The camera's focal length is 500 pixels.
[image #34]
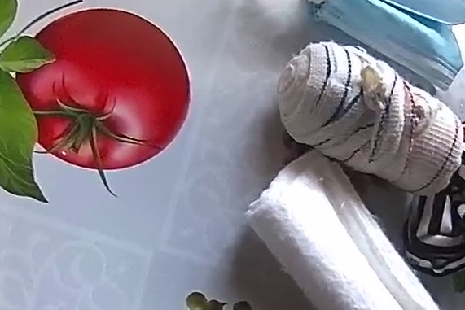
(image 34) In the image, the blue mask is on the right.
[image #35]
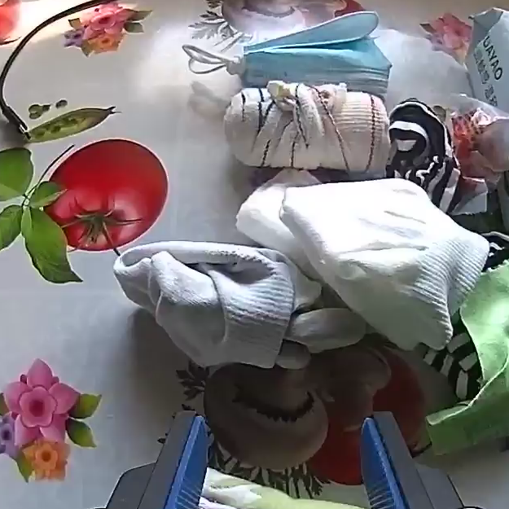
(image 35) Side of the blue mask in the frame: right.
